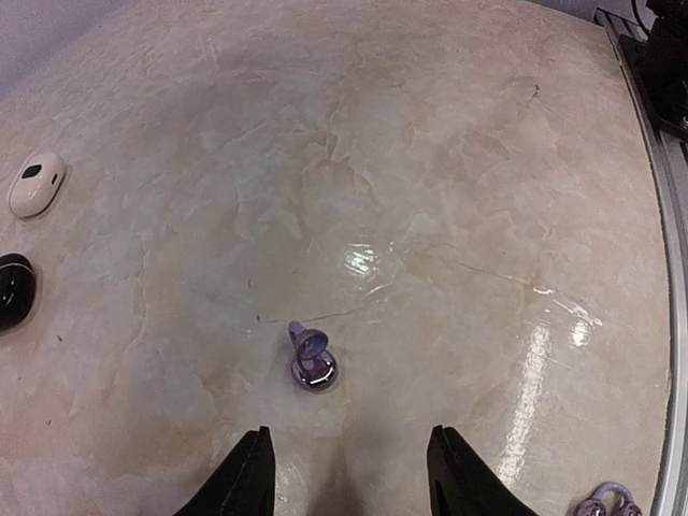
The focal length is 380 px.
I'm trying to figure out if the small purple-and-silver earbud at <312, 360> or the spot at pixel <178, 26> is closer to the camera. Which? The small purple-and-silver earbud at <312, 360>
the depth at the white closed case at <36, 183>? Approx. 19.6 centimetres
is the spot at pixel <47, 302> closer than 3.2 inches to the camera No
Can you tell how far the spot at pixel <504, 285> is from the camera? Approx. 16.6 centimetres
